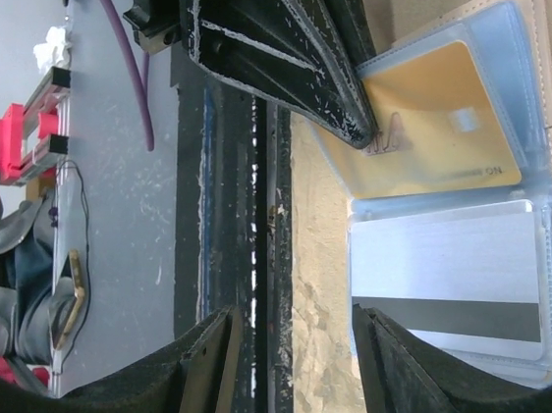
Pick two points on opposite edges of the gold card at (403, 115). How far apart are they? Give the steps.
Physical size: about 5.2 cm
Edge pixels: (385, 69), (434, 191)
Apparent size = sqrt((434 - 385)^2 + (191 - 69)^2) = 131 px
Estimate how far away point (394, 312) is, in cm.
18.7
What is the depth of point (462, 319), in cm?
16.4
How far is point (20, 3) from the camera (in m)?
2.224
